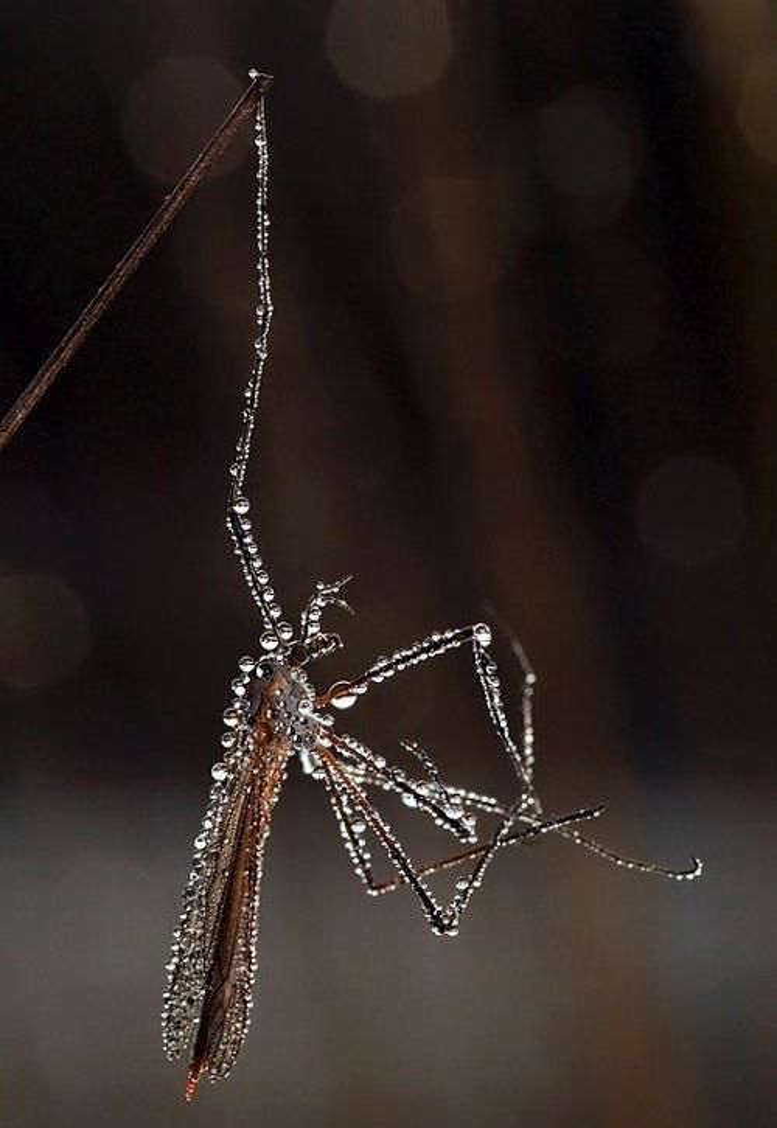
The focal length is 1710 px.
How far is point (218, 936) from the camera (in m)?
0.076
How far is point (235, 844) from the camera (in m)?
0.078
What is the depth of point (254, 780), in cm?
7.9
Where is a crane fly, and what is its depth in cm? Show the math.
Position in the image: (325, 757)
Edge pixels: (224, 1075), (263, 89)
Apparent span = √((263 - 224)² + (1075 - 89)²) = 987 px
Real span ≈ 4.4 cm
Depth = focal length · real span / apparent span = 1710 · 4.4 / 987 = 7.6 cm
